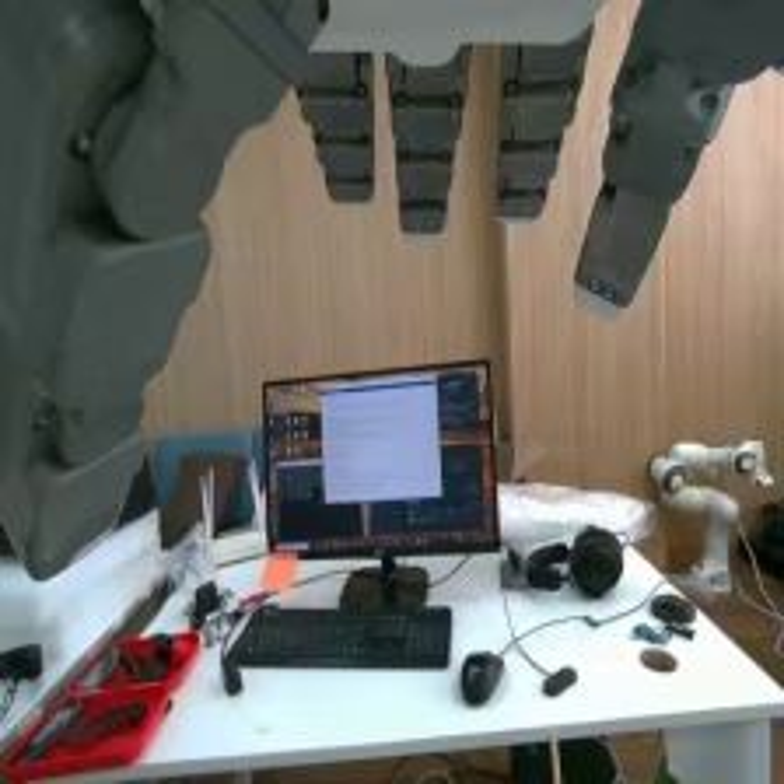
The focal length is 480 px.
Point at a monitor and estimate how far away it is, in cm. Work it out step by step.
Pixel: (386, 463)
Endpoints: (268, 487), (495, 474)
Apparent size = sqrt((495 - 268)^2 + (487 - 474)^2) = 227 px
Real size ≈ 53.4 cm
Distance from the camera = focal length * real size / apparent size = 480 * 53.4 / 227 = 112.9 cm
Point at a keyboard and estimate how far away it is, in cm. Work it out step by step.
Pixel: (274, 635)
Endpoints: (239, 638), (449, 638)
Apparent size = 449 - 239 = 210 px
Real size ≈ 43.3 cm
Distance from the camera = focal length * real size / apparent size = 480 * 43.3 / 210 = 99.0 cm
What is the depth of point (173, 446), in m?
2.73
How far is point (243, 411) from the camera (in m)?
2.81
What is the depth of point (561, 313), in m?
2.59
